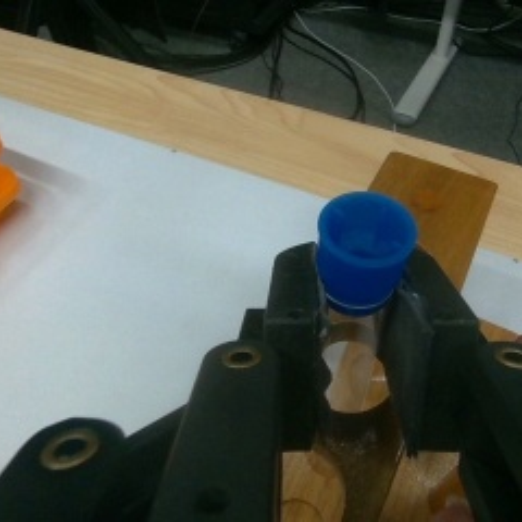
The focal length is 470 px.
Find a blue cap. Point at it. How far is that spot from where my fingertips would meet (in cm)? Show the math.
Where the fingertips would meet: pixel (341, 288), depth ≈ 11.2 cm
Blue cap: pixel (366, 227), depth ≈ 7.0 cm
Ahead = object depth - fingertip depth = 7.0 - 11.2 = -4.2 cm
Right of the fingertips ≈ 0.0 cm
Down from the fingertips ≈ -1.1 cm
Total distance = √(ahead² + right² + down²) = √((-4.2)² + 0.0² + (-1.1)²) = 4.3 cm
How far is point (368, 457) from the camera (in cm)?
7.9
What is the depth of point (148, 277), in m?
0.226
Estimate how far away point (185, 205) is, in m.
0.256
